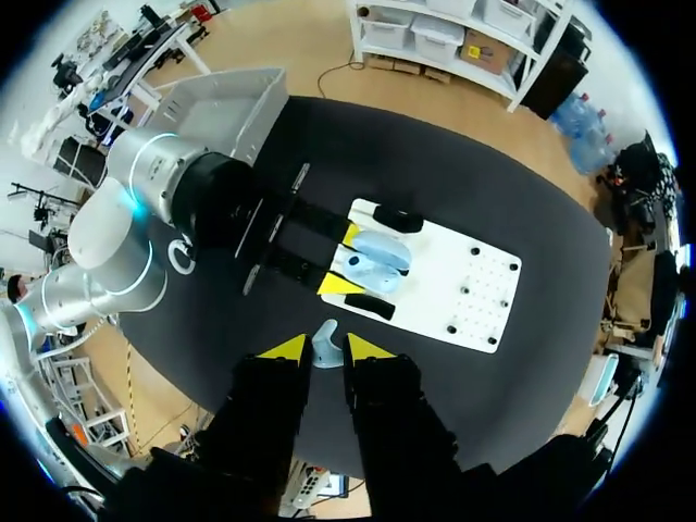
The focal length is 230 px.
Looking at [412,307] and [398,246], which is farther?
[412,307]

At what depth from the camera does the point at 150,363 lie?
1.223ft

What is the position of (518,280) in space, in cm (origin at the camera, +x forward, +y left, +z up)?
(28.9, -30.2, -4.3)

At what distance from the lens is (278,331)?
0.334 m

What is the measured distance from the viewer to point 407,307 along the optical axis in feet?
1.005

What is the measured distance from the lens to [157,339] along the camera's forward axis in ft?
1.218

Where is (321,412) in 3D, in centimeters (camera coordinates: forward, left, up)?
(31.1, 2.2, -26.0)

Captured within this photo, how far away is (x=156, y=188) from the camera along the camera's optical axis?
0.169 meters

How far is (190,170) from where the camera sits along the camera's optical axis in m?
0.129

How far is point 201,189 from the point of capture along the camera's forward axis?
12.2 centimetres

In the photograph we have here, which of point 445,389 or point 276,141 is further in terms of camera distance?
point 276,141

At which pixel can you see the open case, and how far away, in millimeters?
(374, 261), 173 millimeters

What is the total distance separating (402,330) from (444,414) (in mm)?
181

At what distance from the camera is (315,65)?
128.7 cm

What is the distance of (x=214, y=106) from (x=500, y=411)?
0.894 m

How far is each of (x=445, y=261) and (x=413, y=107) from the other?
127.8cm

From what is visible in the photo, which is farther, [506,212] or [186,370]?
[186,370]

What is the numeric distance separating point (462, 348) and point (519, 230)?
220 mm
